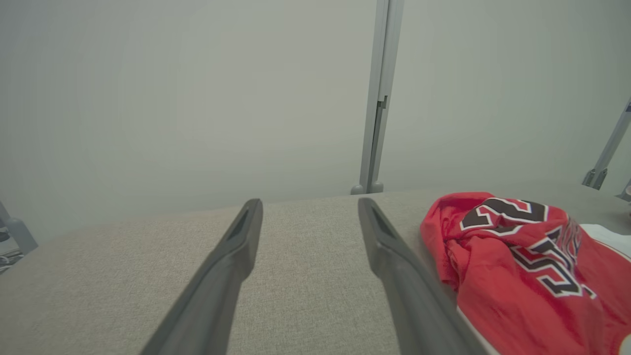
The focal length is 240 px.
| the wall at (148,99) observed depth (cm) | 54.1 |
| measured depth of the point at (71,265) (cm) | 28.4 |
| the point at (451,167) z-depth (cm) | 80.5 |
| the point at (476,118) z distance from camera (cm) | 73.9 |
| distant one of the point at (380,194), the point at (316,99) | point at (316,99) |
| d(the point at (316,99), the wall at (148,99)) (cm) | 39.4 |
